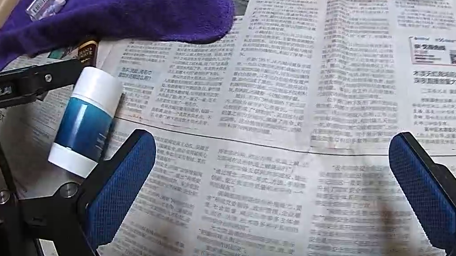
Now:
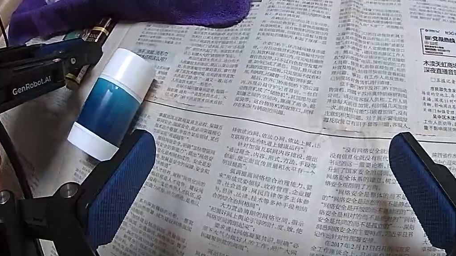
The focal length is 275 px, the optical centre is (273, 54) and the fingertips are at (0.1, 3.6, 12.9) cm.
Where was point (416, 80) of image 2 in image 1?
[406, 92]
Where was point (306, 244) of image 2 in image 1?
out of view
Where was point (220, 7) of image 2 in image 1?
[203, 22]
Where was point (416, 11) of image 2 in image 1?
[404, 18]
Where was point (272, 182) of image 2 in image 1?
[261, 203]
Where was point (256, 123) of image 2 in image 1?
[243, 144]
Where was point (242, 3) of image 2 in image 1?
[225, 18]
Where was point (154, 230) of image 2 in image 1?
[144, 254]
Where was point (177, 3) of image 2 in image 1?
[160, 19]
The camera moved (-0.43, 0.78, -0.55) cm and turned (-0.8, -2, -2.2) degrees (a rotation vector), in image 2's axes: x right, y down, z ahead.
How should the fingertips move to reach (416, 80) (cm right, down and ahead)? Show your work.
Match in image 1: (406, 92)
Lens distortion: too large to triangulate
Depth ≈ 15.3 cm
Right of the camera ≈ 8.9 cm
Down from the camera ≈ 1.6 cm
Offset = (right, down, depth) − fingertips = (8.9, 1.6, 15.3) − (0.1, 3.6, 12.9) = (8.8, -2.0, 2.4) cm
Is that point where the fingertips would close? no
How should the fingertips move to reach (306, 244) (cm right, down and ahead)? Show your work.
Match in image 1: out of view, so can't triangulate
Depth ≈ 11.2 cm
Right of the camera ≈ 1.7 cm
Down from the camera ≈ 9.4 cm
Offset = (right, down, depth) − fingertips = (1.7, 9.4, 11.2) − (0.1, 3.6, 12.9) = (1.6, 5.8, -1.7) cm
Is that point where the fingertips would close? no
